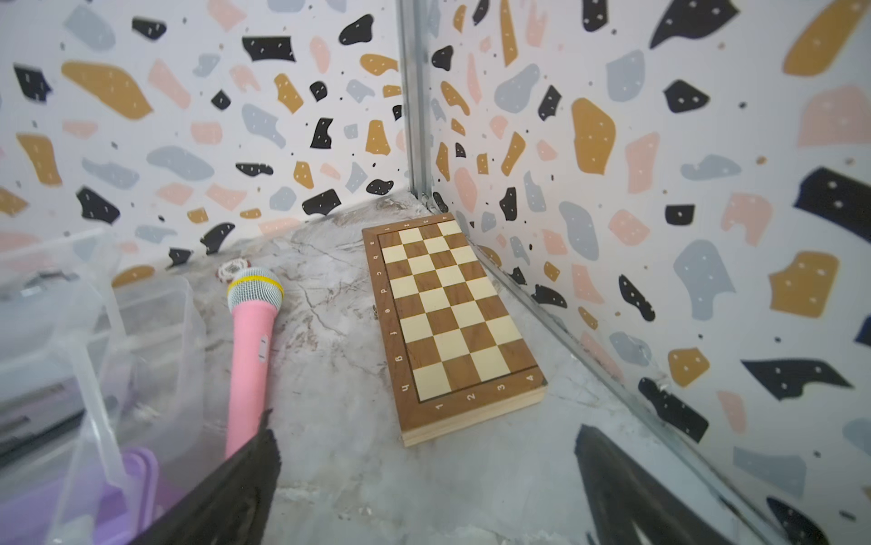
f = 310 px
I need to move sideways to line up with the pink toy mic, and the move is 173mm to the left.
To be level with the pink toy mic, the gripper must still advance 194mm.
